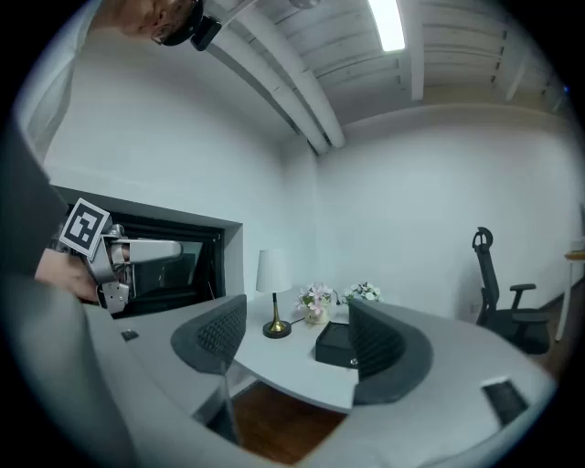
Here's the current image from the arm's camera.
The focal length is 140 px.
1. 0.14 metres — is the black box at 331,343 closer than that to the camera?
No
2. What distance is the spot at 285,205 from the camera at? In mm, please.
1558 millimetres
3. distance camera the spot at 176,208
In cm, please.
64.1 centimetres
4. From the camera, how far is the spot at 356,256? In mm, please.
1280 millimetres
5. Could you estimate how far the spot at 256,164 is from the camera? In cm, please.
125.5 centimetres
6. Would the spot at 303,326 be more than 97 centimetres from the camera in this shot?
No
